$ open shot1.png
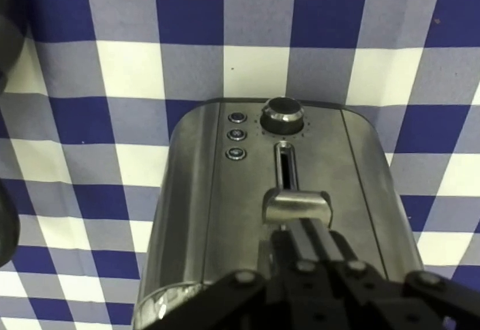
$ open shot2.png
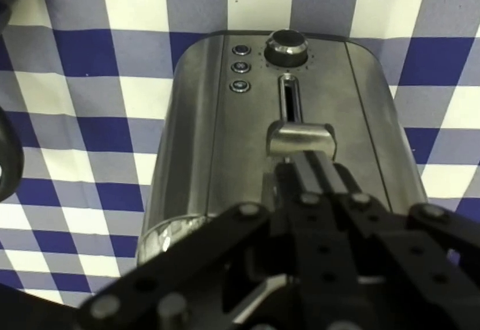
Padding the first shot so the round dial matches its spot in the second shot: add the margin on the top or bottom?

bottom

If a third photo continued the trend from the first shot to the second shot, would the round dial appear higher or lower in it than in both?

higher

